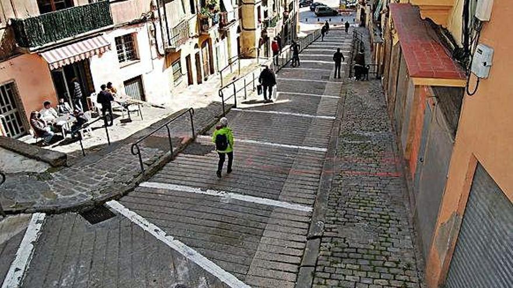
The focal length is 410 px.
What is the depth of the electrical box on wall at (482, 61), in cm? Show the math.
Edge pixels: (486, 45), (478, 77)
Actual size: about 35.8 cm
Size in the image = sqrt((486 - 478)^2 + (77 - 45)^2) = 33 px
Distance = focal length * actual size / size in the image = 410 * 35.8 / 33 = 444.8 cm
